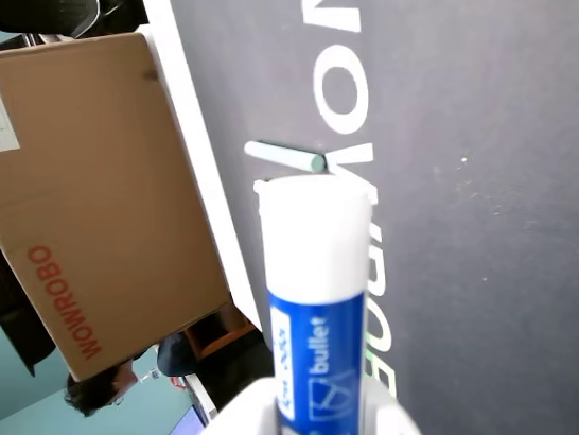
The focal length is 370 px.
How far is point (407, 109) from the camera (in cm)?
14.3
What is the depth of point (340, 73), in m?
0.17
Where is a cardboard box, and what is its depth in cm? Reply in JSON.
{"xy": [93, 194], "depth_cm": 43.7}
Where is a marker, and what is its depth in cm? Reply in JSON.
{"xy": [313, 311], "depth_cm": 7.8}
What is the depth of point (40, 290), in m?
0.43
